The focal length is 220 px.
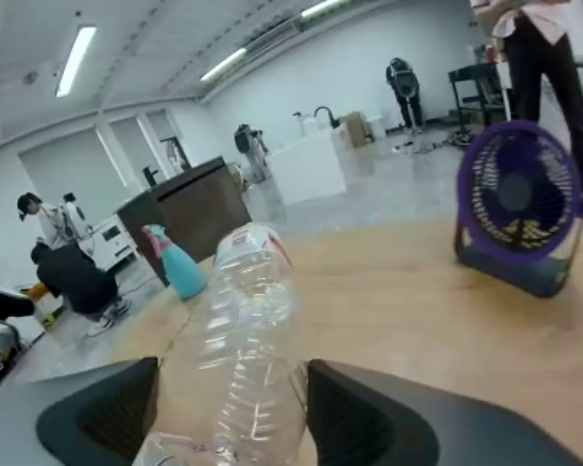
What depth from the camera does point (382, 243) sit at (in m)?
0.425

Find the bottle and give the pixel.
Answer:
[248,340]

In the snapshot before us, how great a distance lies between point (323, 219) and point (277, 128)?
4.489 metres

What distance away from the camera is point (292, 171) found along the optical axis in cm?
229.4

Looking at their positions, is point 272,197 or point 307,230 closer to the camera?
point 307,230

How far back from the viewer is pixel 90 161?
2.855 meters

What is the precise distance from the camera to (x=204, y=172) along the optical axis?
141.9 cm

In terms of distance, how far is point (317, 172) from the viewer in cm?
222.6

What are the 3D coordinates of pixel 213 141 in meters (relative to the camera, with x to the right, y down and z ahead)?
(-2.088, -2.652, 5.751)

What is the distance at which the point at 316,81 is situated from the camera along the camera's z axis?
182.67 inches

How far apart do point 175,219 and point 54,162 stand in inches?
141.32

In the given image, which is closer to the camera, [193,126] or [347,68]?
[347,68]

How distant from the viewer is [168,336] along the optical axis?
35.6 centimetres

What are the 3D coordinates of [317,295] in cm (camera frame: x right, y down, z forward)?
(4.4, 10.1, 35.3)

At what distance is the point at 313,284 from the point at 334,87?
17.882ft

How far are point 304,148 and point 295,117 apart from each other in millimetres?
3643

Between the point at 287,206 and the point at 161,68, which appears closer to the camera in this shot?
the point at 287,206

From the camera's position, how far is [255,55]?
4280 mm
